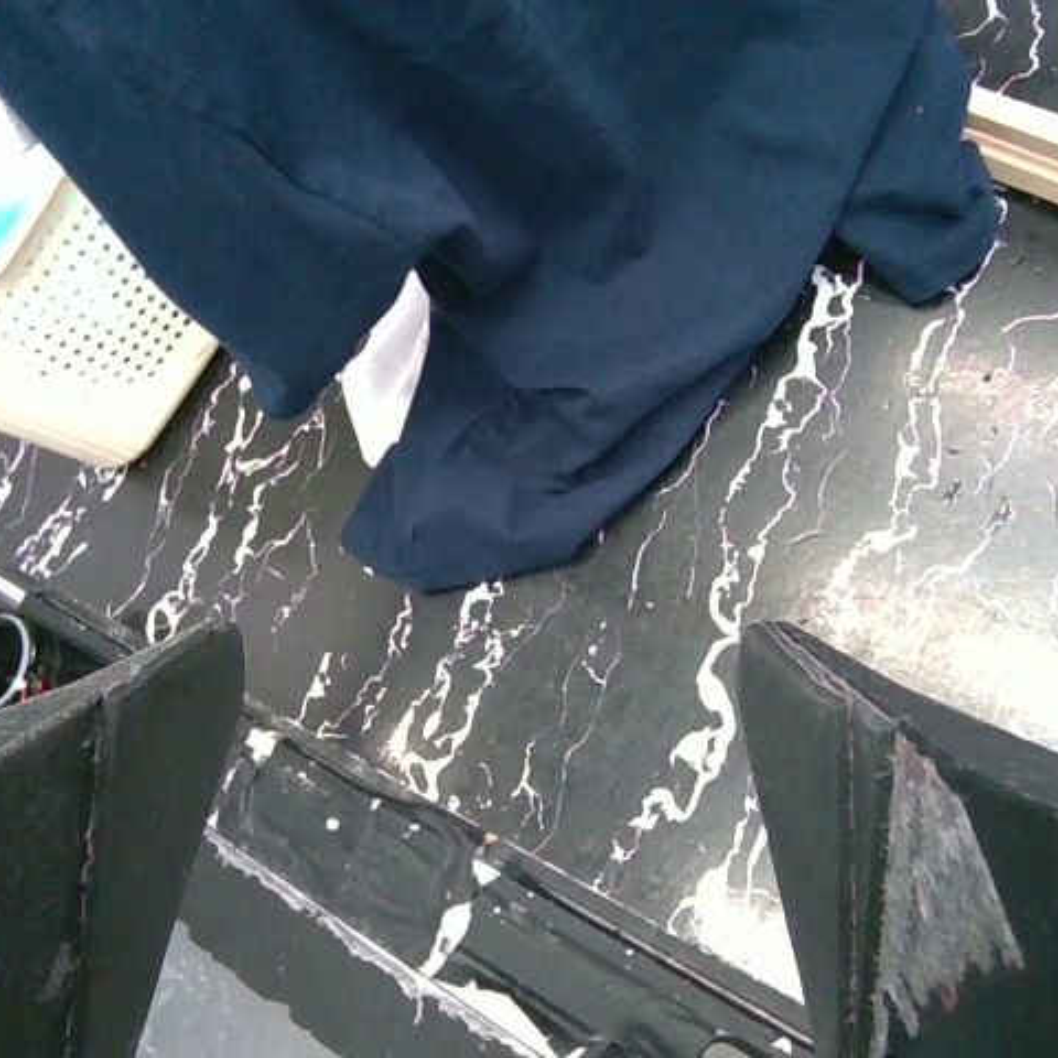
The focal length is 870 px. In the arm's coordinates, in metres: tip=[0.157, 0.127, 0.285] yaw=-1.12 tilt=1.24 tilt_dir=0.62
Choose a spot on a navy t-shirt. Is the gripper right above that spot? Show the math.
Navy t-shirt: at (558, 199)
Where the gripper would land: (767, 749)
Error right in the picture ≈ -0.051 m
Error up in the picture ≈ 0.234 m
Picture right, in the arm's axes = (cos(yaw), sin(yaw)) = (cos(-1.12), sin(-1.12)) = (0.436, -0.900)
Picture up, in the arm's axes = (-sin(yaw), cos(yaw)) = (0.900, 0.436)
Move = error right × picture right + error up × picture up = -0.051 × (0.436, -0.900) + 0.234 × (0.900, 0.436) = (0.188, 0.148) m
New position = tip + move = (0.157, 0.127) + (0.188, 0.148) = (0.345, 0.275) m
Length of the move = √(0.188² + 0.148²) = 0.239 m
Lined up (within 0.02 m)? 0.239 ≥ 0.02, so no
